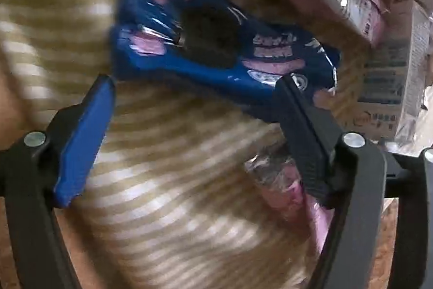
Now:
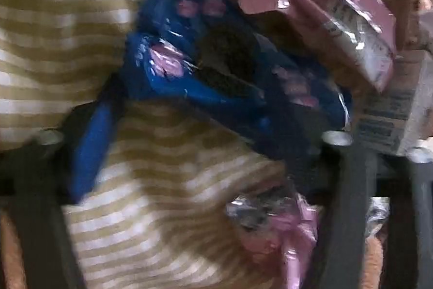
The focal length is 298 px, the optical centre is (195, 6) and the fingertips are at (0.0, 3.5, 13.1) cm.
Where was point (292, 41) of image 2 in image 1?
[281, 3]
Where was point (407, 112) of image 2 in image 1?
[405, 59]
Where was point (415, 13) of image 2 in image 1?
out of view
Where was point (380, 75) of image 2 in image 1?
[369, 28]
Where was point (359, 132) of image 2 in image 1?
[364, 85]
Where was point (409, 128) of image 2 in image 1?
[410, 73]
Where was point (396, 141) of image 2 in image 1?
[400, 87]
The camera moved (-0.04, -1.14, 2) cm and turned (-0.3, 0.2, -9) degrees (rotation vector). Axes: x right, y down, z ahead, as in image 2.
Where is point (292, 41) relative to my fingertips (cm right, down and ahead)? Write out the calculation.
In image 1: (281, 3)
Lens distortion: small
With the camera's turn undone = (281, 3) rotated by (0.3, -0.2, 9) degrees = (279, 15)
Shift in y = 15 - 41 = -26 px
Pixels from centre = 15 - 6 = 9 px
Depth = (focal length · move down - pixels from centre · move ahead) / shift = (298 · (-1.14) - 9 · 2) / (-26) = (-339.72 - 18) / (-26) = -357.72 / (-26) = 13.8 cm
Right of the camera ≈ 4.7 cm
Down from the camera ≈ 1.7 cm
Offset = (right, down, depth) - fingertips = (4.7, 1.7, 13.8) - (0.0, 3.5, 13.1) = (4.7, -1.8, 0.7) cm
Is that point where the fingertips would close? maybe
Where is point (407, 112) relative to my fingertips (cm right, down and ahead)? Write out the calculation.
In image 1: (405, 59)
Lens distortion: too large to triangulate
Depth ≈ 15.9 cm
Right of the camera ≈ 14.7 cm
Down from the camera ≈ 7.4 cm
Offset = (right, down, depth) - fingertips = (14.7, 7.4, 15.9) - (0.0, 3.5, 13.1) = (14.7, 3.9, 2.8) cm
Is that point where the fingertips would close? no
